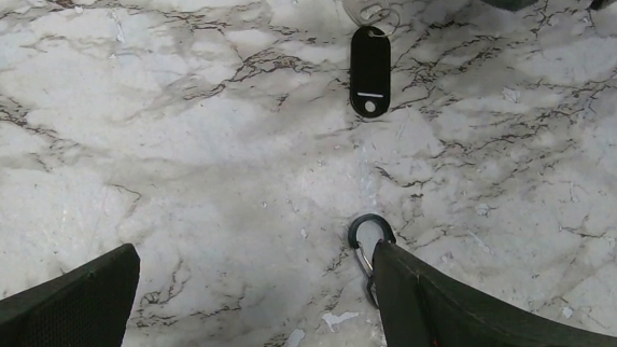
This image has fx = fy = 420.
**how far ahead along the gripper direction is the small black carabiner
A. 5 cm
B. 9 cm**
A. 5 cm

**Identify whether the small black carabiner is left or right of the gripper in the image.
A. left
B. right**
B. right

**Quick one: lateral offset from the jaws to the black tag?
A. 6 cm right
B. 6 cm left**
A. 6 cm right

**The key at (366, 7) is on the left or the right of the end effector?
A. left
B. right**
B. right

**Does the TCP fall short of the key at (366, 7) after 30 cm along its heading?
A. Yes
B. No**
B. No

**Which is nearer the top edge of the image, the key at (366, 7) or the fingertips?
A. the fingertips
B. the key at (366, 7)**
B. the key at (366, 7)

